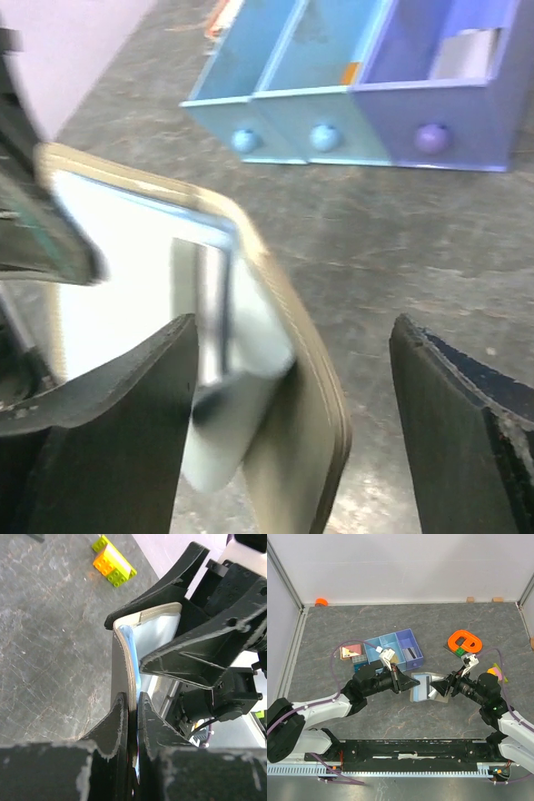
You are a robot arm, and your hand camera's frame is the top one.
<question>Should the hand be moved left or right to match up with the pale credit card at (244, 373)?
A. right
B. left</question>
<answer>B</answer>
